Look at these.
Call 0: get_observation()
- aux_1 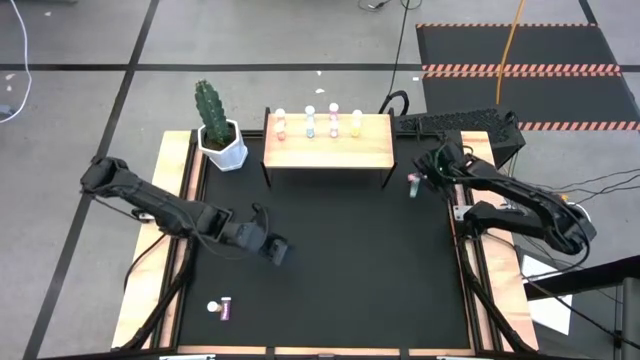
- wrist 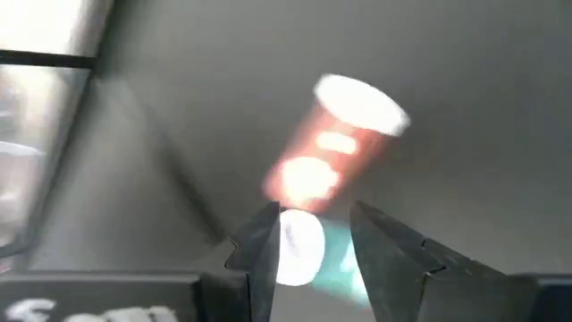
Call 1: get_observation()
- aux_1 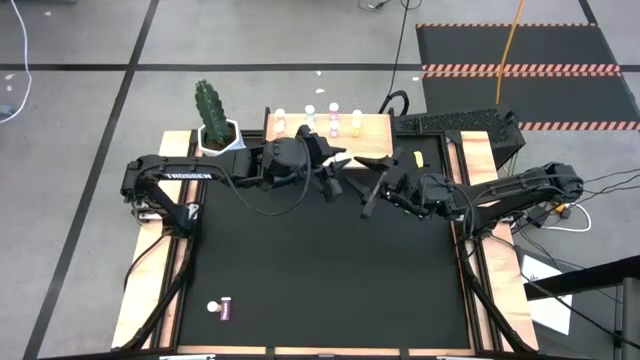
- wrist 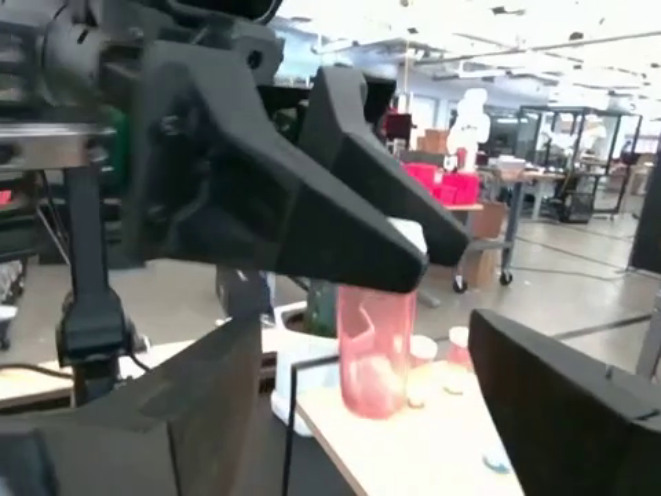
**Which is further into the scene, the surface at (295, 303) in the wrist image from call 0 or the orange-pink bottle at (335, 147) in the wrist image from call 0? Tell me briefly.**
The surface at (295, 303) in the wrist image from call 0 lies farther out.

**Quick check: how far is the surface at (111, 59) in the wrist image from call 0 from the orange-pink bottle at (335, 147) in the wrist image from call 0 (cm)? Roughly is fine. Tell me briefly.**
19 cm or so.

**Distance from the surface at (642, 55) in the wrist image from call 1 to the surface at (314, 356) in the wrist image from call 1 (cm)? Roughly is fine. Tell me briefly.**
Roughly 597 cm in a straight line.

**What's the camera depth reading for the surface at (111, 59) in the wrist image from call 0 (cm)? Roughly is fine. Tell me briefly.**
Roughly 22 cm from the viewpoint.

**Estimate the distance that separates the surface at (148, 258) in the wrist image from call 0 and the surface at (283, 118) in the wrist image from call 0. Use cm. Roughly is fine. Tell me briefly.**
Around 21 cm, point to point.

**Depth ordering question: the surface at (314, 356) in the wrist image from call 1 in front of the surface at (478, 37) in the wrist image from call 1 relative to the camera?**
Yep.

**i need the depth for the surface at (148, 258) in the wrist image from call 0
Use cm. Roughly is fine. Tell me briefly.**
Depth: 27 cm.

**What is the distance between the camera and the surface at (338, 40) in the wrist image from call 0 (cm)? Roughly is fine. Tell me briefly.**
It's about 13 cm away.

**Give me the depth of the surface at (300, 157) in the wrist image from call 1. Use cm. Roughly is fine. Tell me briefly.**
I'd say 12 cm.

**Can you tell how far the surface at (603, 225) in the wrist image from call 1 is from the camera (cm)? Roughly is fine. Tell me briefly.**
Close to 558 cm.

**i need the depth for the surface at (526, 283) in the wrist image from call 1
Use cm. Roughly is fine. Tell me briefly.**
Roughly 391 cm from the viewpoint.

